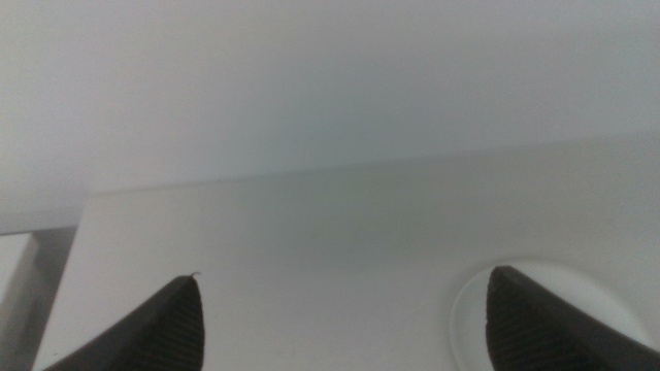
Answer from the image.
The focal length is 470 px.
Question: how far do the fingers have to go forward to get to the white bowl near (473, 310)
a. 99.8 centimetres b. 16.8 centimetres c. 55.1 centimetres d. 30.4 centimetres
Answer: d.

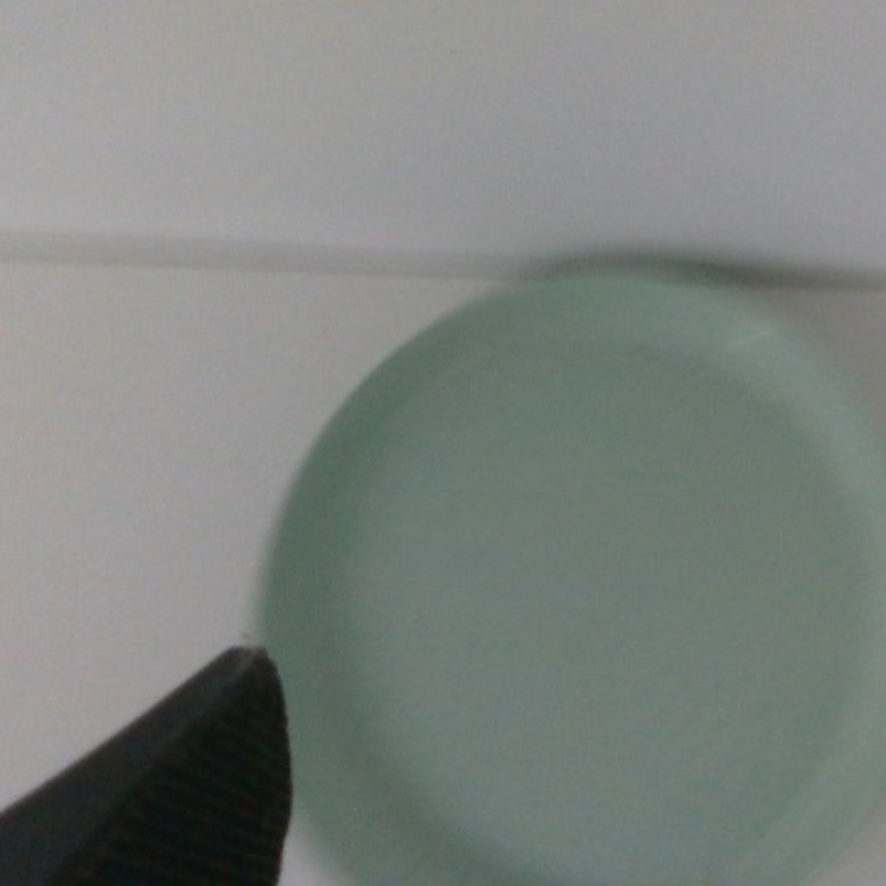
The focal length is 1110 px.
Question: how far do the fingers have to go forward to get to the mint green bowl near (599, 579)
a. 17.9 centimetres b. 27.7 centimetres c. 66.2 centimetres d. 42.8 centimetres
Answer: a.

